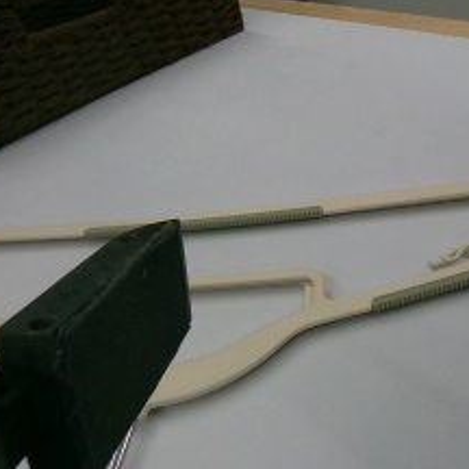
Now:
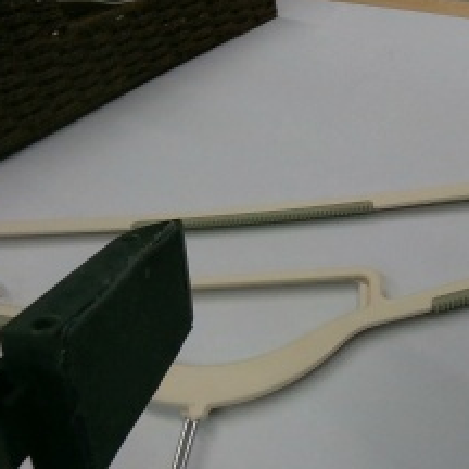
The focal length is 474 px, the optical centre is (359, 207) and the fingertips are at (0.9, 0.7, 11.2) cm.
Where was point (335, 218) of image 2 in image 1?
[286, 223]
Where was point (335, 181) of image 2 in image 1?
[288, 187]
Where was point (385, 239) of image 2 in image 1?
[332, 243]
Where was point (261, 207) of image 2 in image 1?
[214, 213]
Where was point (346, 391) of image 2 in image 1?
[284, 389]
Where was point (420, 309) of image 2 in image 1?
[360, 309]
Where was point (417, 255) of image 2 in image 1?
[363, 257]
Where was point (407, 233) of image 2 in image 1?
[354, 237]
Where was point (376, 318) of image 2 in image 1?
[317, 318]
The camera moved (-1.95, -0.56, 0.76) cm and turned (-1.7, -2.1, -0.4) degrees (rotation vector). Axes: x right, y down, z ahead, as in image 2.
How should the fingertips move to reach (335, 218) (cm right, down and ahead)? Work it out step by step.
Match in image 1: (286, 223)
Lens distortion: small
Without the rotation = (286, 223) rotated by (1.7, 2.1, 0.4) degrees = (304, 208)
Parallax in x = 304 - 335 = -31 px
Pixels from centre = 304 - 359 = -55 px
Depth = (focal length · move right - pixels from centre · move ahead) / parallax = (474 · (-1.95) - (-55) · 0.76) / (-31) = (-924.3 - (-41.8)) / (-31) = -882.5 / (-31) = 28.5 cm
Right of the camera = (x - centre x) · depth / focal length = (335 - 359) · 28.5 / 474 = -1.4 cm
Down from the camera = (y - centre y) · depth / focal length = (218 - 207) · 28.5 / 474 = 0.7 cm
Offset = (right, down, depth) - fingertips = (-1.4, 0.7, 28.5) - (0.9, 0.7, 11.2) = (-2.3, 0.0, 17.3) cm
Between the fingers? no
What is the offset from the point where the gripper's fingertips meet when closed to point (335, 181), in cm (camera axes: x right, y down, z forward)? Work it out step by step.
Match in image 1: (288, 187)
Lens distortion: small
Without the rotation = (288, 187) rotated by (1.7, 2.1, 0.4) degrees = (306, 173)
Parallax in x = 306 - 335 = -29 px
Pixels from centre = 306 - 359 = -53 px
Depth = (focal length · move right - pixels from centre · move ahead) / parallax = (474 · (-1.95) - (-53) · 0.76) / (-29) = (-924.3 - (-40.28)) / (-29) = -884.02 / (-29) = 30.5 cm
Right of the camera = (x - centre x) · depth / focal length = (335 - 359) · 30.5 / 474 = -1.5 cm
Down from the camera = (y - centre y) · depth / focal length = (181 - 207) · 30.5 / 474 = -1.7 cm
Offset = (right, down, depth) - fingertips = (-1.5, -1.7, 30.5) - (0.9, 0.7, 11.2) = (-2.4, -2.4, 19.3) cm
Between the fingers? no
